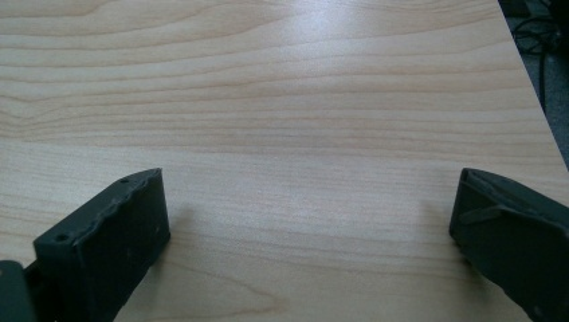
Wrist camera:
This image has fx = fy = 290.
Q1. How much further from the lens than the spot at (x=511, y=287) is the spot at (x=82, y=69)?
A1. Roughly 65 mm.

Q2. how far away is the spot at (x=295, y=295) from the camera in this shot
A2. Roughly 90 mm.

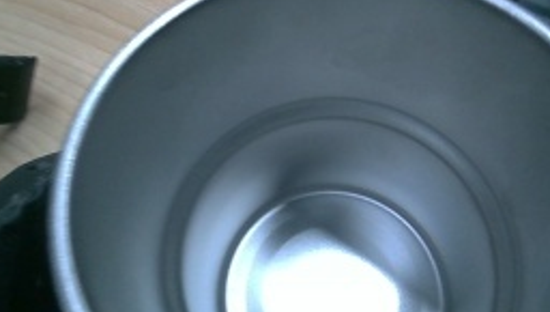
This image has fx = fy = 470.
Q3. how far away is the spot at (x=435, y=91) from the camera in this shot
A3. Roughly 80 mm.

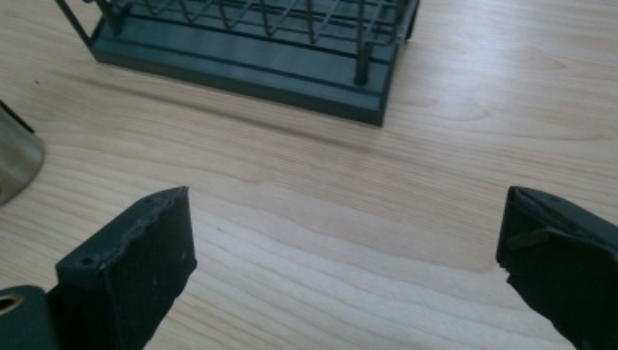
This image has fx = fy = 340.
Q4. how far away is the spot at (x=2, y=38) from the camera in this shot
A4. Roughly 300 mm.

